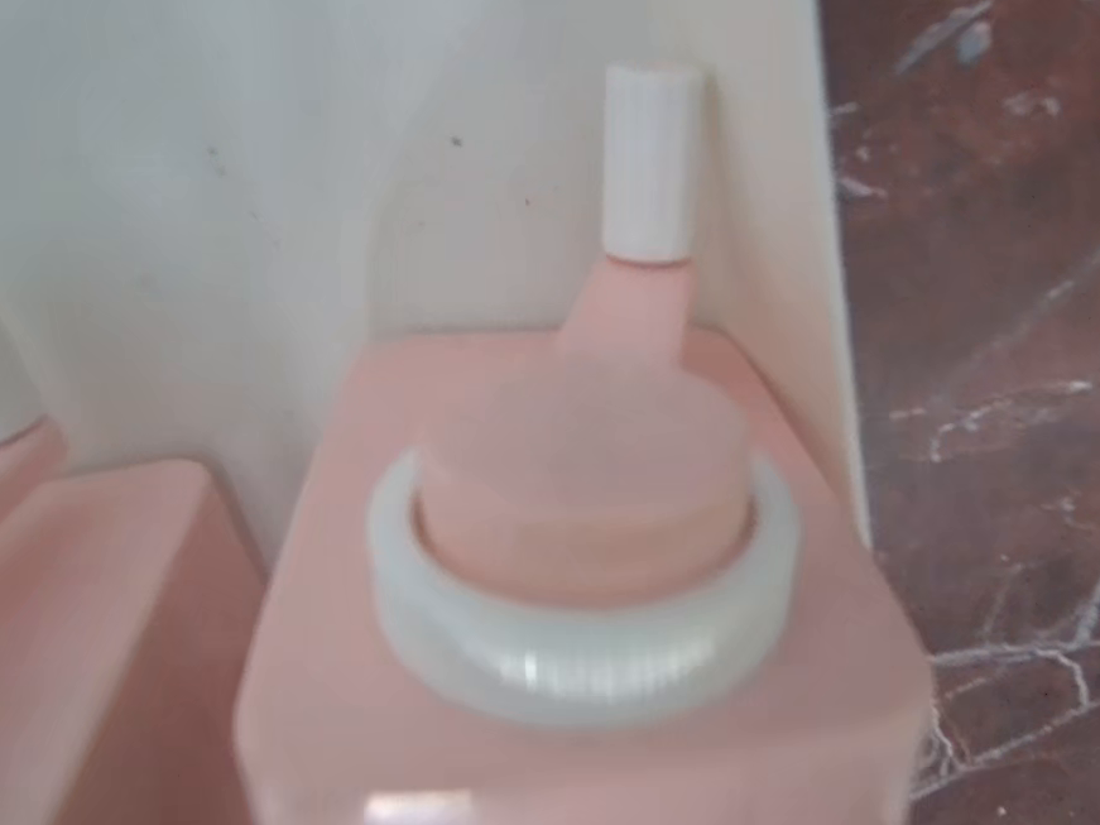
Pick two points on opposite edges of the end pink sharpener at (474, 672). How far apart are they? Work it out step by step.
True size ≈ 5.2 cm
Endpoints: (236, 728), (880, 577)
Apparent size = √((880 − 236)² + (728 − 577)²) = 661 px
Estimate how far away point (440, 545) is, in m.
0.06
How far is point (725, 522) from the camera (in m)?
0.06
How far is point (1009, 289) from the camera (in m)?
0.13
